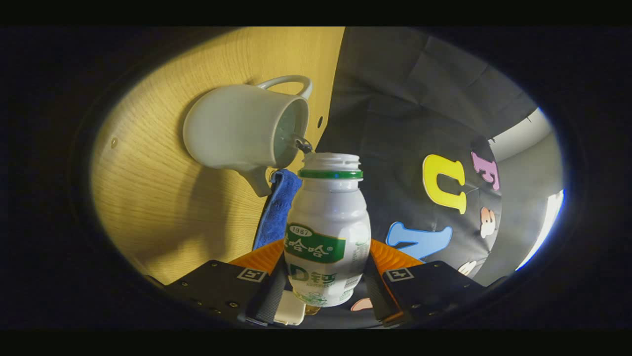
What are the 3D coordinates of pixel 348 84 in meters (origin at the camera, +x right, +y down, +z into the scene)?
(0.155, -0.577, 0.520)

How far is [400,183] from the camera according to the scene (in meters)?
0.551

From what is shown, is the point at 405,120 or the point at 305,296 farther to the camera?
the point at 405,120

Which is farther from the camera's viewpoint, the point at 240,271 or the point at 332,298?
the point at 332,298

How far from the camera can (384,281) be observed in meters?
0.062

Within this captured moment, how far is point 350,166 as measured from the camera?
86 mm

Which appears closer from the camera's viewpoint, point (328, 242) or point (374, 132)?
point (328, 242)

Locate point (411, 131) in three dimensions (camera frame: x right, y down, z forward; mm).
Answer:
(440, -306, 524)

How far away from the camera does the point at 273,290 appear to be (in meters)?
0.070

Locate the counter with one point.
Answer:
(163, 207)

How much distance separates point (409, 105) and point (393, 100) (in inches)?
3.60

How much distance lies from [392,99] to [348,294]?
81.4cm

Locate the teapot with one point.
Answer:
(242, 128)

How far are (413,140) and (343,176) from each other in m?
0.662

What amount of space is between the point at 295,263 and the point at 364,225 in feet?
0.183

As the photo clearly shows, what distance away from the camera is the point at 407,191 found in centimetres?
54.1

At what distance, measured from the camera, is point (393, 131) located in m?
0.539

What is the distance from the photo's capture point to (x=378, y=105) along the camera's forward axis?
0.533 metres

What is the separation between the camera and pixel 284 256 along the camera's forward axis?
103 mm
